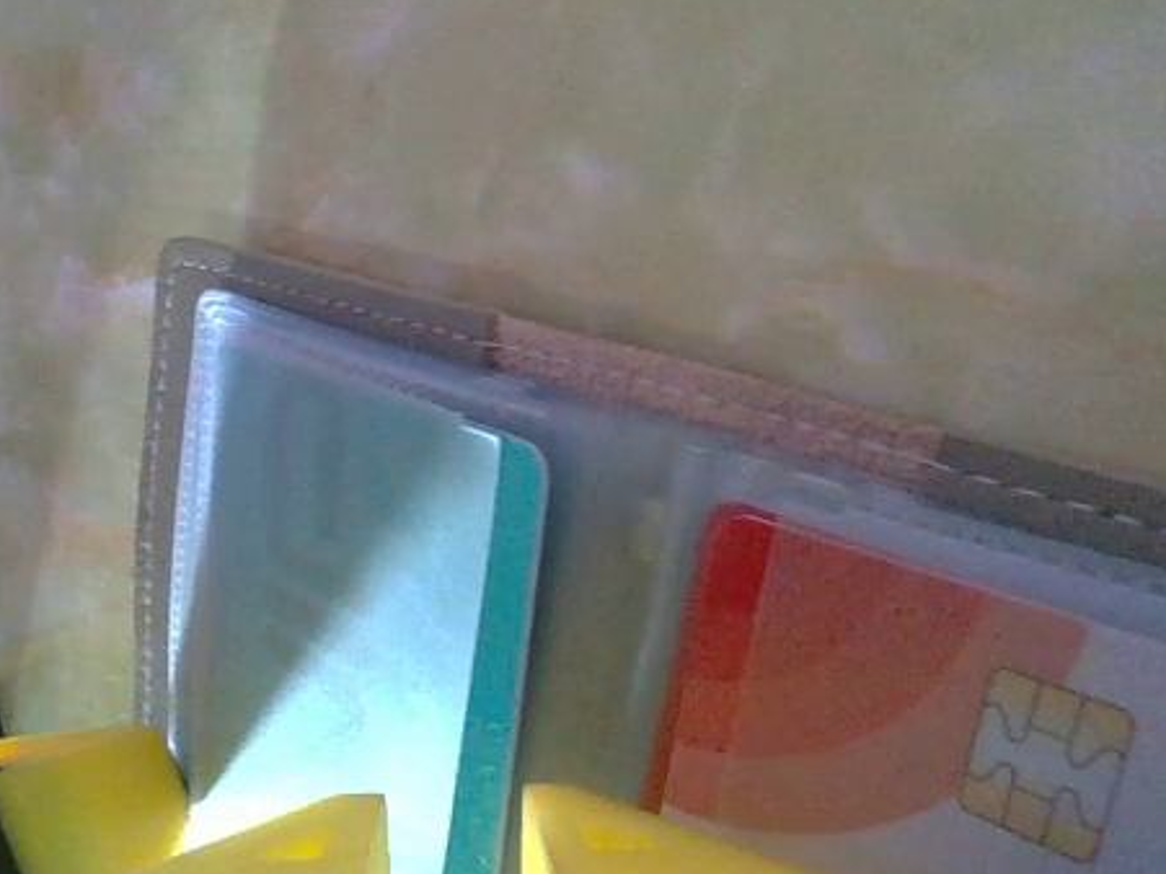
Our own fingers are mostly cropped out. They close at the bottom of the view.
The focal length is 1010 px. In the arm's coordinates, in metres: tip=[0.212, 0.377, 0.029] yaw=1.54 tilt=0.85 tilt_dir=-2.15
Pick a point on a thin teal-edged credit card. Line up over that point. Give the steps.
Thin teal-edged credit card: pixel (479, 702)
Spot straight below the gripper: (565, 789)
Error right in the image ≈ -0.010 m
Error up in the image ≈ 0.008 m
Image right, in the arm's axes = (cos(yaw), sin(yaw)) = (cos(1.54), sin(1.54)) = (0.031, 1.000)
Image up, in the arm's axes = (-sin(yaw), cos(yaw)) = (-1.000, 0.031)
Move = error right × image right + error up × image up = -0.010 × (0.031, 1.000) + 0.008 × (-1.000, 0.031) = (-0.008, -0.010) m
Goal = tip + move = (0.212, 0.377) + (-0.008, -0.010) = (0.204, 0.367) m
Length of the move = √((-0.008)² + (-0.010)²) = 0.013 m
Lined up already (within 0.02 m)? 0.013 < 0.02, so yes
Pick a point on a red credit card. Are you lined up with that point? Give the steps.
Red credit card: pixel (846, 676)
Spot straight below the gripper: (565, 789)
Error right in the image ≈ 0.030 m
Error up in the image ≈ 0.016 m
Image right, in the arm's axes = (cos(yaw), sin(yaw)) = (cos(1.54), sin(1.54)) = (0.031, 1.000)
Image up, in the arm's axes = (-sin(yaw), cos(yaw)) = (-1.000, 0.031)
Move = error right × image right + error up × image up = 0.030 × (0.031, 1.000) + 0.016 × (-1.000, 0.031) = (-0.015, 0.030) m
Goal = tip + move = (0.212, 0.377) + (-0.015, 0.030) = (0.197, 0.407) m
Length of the move = √((-0.015)² + 0.030²) = 0.034 m
Lined up (within 0.02 m)? 0.034 ≥ 0.02, so no
